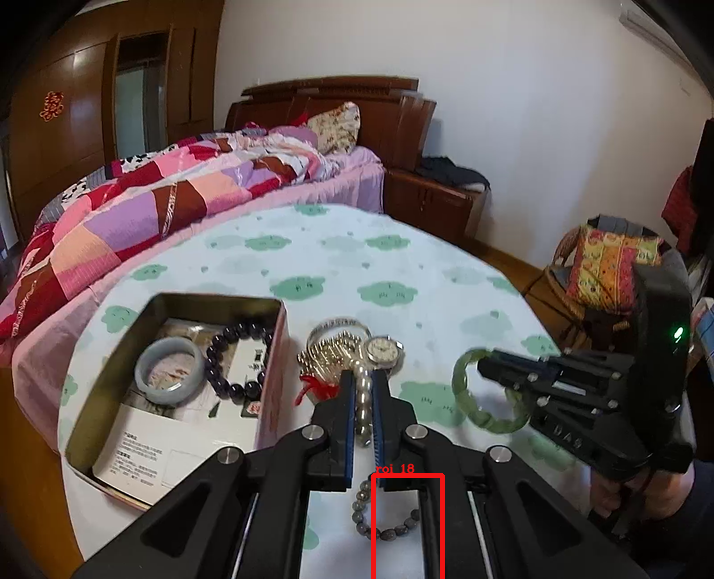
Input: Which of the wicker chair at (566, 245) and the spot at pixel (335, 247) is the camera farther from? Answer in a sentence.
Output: Comparing the wicker chair at (566, 245) with the spot at pixel (335, 247), the object at greater depth is the wicker chair at (566, 245).
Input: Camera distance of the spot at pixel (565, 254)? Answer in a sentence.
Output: The spot at pixel (565, 254) appears at a camera distance of 88.7 cm.
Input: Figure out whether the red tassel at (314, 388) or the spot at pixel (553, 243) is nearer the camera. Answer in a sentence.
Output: Comparing the spot at pixel (553, 243) with the red tassel at (314, 388), the nearer to the camera is the red tassel at (314, 388).
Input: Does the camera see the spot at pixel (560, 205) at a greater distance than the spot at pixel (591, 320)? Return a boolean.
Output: true
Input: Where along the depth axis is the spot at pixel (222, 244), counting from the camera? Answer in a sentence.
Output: In camera coordinates, the spot at pixel (222, 244) has a depth of 37.9 cm.
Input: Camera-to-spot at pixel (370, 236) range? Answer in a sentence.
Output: The range from the camera to the spot at pixel (370, 236) is 42.8 cm.
